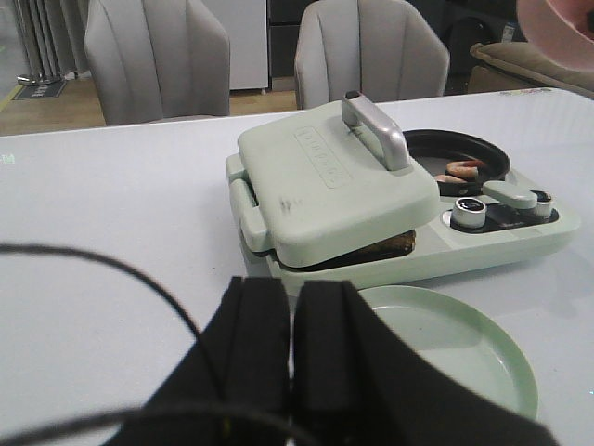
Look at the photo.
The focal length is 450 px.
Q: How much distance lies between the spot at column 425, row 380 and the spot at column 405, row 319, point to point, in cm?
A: 38.7 centimeters.
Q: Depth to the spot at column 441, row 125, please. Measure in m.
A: 0.890 meters.
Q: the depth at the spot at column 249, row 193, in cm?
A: 50.4 centimeters.
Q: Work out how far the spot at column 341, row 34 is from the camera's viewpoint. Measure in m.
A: 1.384 meters.
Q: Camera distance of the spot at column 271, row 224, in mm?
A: 428 millimeters.
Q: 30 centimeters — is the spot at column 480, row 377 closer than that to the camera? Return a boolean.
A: False
